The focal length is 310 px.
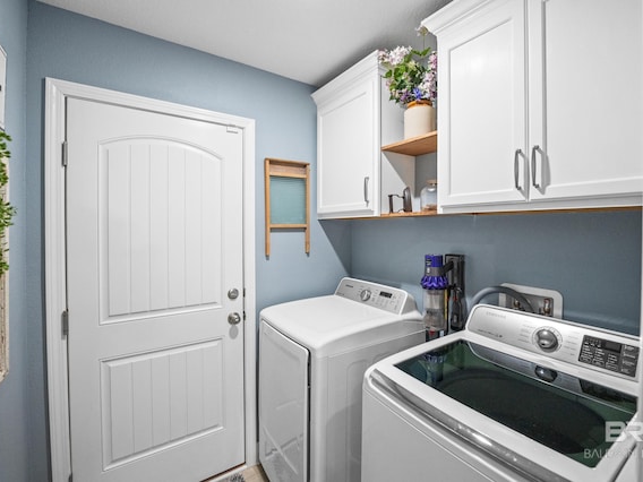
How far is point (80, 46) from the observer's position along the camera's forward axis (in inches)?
61.8

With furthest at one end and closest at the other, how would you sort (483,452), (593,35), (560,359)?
(560,359)
(593,35)
(483,452)

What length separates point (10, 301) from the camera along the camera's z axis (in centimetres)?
126

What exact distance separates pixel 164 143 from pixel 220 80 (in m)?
0.52

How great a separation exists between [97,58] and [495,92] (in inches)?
73.3

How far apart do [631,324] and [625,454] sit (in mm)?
657

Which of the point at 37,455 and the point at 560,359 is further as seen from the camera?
the point at 37,455

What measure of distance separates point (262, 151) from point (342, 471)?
5.99 feet

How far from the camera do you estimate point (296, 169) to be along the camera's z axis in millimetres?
2200

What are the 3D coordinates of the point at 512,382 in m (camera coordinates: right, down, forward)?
(0.66, 0.49, 1.04)

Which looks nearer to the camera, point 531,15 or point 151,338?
point 531,15

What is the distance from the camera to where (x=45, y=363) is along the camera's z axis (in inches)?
60.5

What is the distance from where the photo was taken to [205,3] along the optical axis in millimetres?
1463

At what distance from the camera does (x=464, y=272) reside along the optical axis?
1.67 m

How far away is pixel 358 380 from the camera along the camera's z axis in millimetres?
1479

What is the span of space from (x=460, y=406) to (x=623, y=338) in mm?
653

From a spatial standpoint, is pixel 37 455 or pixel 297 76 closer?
pixel 37 455

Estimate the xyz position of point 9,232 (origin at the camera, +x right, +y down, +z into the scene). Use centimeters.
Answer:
(-120, -3, 126)

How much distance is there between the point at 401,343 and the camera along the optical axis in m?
1.63

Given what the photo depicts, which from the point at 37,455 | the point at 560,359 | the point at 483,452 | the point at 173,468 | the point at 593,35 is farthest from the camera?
the point at 173,468

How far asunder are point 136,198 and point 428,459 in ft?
5.70

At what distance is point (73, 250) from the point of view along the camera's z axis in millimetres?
1568

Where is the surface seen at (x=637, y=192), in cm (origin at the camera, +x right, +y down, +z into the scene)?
(88, -13, 83)
